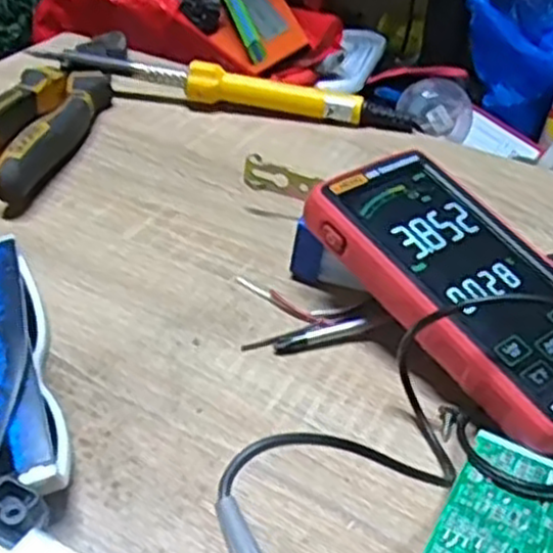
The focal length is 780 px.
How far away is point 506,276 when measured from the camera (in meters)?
0.338

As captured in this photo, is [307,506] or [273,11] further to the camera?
[273,11]

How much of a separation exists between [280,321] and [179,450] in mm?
86

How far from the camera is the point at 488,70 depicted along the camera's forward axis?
43.86 inches

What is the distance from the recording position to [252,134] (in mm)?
506

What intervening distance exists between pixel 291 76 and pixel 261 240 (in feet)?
2.286

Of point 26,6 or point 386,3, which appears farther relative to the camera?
point 386,3

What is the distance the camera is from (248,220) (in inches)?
16.92

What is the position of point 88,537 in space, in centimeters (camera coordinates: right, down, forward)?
(-6.7, 9.3, 27.6)

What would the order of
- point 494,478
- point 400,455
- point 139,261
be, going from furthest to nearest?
1. point 139,261
2. point 400,455
3. point 494,478

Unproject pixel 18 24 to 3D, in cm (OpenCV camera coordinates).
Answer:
(-34.4, -33.8, 103.6)

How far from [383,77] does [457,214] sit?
77.1cm

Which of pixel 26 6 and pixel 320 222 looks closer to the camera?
pixel 320 222

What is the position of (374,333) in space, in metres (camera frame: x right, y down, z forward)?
(0.045, 0.026, 0.359)

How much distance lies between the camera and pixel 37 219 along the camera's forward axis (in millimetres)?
424

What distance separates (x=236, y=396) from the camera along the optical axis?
32.9cm

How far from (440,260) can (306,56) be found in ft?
2.552

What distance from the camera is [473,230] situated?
0.353 m

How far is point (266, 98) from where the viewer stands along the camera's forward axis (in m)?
0.514

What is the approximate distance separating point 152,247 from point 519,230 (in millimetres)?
200

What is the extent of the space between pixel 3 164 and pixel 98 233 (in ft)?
0.207

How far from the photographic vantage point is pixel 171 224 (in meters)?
0.423

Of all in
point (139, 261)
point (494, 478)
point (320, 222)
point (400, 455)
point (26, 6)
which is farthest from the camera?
point (26, 6)
